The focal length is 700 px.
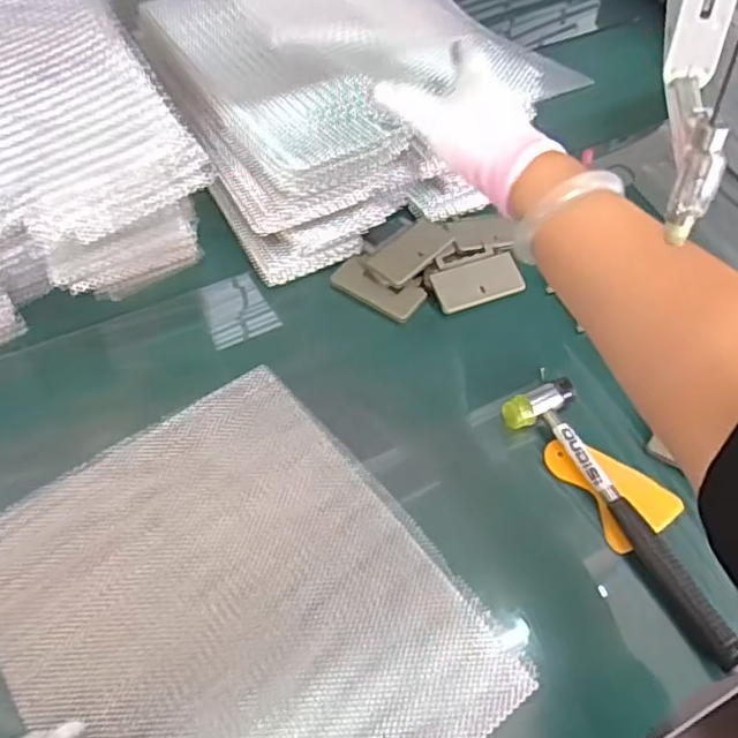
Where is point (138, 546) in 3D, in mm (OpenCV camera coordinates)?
(-169, 130, 517)

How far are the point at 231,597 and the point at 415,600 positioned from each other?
0.430ft

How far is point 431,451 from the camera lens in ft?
2.519

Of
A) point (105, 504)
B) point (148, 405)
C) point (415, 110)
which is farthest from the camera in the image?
point (148, 405)

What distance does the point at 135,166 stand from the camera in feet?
1.581

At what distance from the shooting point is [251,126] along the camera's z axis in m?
0.623

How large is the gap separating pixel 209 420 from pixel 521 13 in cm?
85.8

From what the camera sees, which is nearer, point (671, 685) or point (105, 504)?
point (105, 504)

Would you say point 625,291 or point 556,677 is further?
point 556,677

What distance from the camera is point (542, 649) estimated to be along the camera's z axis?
66.8cm

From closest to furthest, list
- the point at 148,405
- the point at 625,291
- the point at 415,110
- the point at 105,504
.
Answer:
the point at 625,291
the point at 415,110
the point at 105,504
the point at 148,405

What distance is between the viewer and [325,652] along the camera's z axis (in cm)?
47.7

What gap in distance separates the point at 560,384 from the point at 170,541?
33.2cm

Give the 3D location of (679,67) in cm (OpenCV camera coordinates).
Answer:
(12.7, -12.3, 28.7)

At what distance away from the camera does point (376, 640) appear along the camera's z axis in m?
0.483

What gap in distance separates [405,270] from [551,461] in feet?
0.725

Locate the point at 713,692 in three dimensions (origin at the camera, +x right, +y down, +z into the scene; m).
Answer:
(0.236, 0.222, 0.482)

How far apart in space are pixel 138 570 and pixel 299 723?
157mm

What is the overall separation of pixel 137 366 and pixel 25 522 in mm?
267

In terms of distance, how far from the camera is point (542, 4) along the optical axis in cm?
107.9

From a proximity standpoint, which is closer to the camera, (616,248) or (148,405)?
(616,248)

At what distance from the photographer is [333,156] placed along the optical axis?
0.596 meters

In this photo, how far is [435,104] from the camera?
1.560 feet
